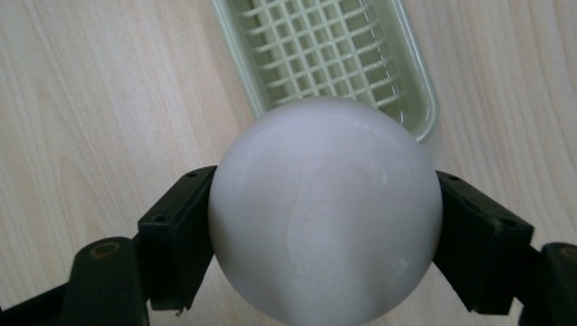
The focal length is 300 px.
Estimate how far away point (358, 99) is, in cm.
15.7
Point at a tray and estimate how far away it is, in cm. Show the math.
Pixel: (327, 55)
Endpoints: (238, 71), (426, 71)
Apparent size = 426 − 238 = 188 px
True size ≈ 8.9 cm
Depth = focal length × true size ÷ apparent size = 300 × 8.9 ÷ 188 = 14.2 cm
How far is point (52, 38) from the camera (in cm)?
17.1
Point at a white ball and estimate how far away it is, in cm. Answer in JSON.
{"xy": [325, 207], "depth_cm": 6.9}
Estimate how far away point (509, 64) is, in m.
0.17
